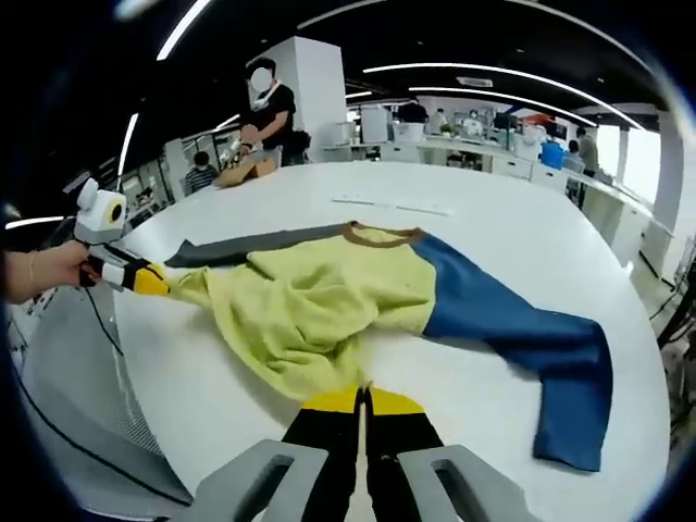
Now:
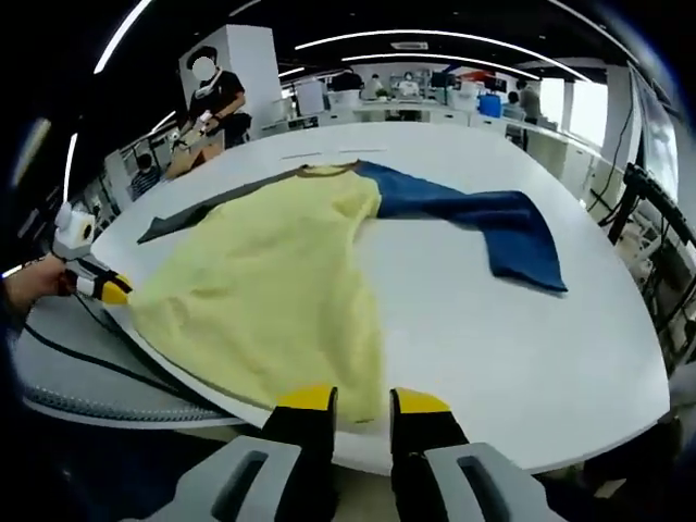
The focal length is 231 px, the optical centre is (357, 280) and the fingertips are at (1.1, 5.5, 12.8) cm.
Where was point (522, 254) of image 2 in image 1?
[573, 421]
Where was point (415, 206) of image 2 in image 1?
[475, 332]
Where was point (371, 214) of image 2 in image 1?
[417, 328]
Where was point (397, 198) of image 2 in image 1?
[455, 311]
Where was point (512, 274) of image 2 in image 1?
[552, 458]
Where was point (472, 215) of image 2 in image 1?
[537, 360]
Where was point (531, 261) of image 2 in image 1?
[578, 430]
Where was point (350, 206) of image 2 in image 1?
[396, 303]
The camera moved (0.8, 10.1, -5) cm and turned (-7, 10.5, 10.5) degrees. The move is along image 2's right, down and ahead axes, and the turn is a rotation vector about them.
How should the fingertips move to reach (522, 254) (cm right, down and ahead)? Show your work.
Same point in image 1: (573, 421)
Lens distortion: too large to triangulate
Depth by eye ≈ 20.0 cm
Right of the camera ≈ 17.6 cm
Down from the camera ≈ -2.8 cm
From the fingertips = (right, down, depth) - fingertips = (17.6, -2.8, 20.0) - (1.1, 5.5, 12.8) = (16.5, -8.3, 7.2) cm
Would closing now pinch that exact spot? no
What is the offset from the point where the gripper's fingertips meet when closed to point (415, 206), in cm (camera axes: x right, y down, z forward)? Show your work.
Same point in image 1: (475, 332)
Lens distortion: too large to triangulate
Depth by eye ≈ 26.9 cm
Right of the camera ≈ 7.2 cm
Down from the camera ≈ -9.3 cm
From the fingertips = (right, down, depth) - fingertips = (7.2, -9.3, 26.9) - (1.1, 5.5, 12.8) = (6.1, -14.8, 14.1) cm
Would closing now pinch that exact spot? no
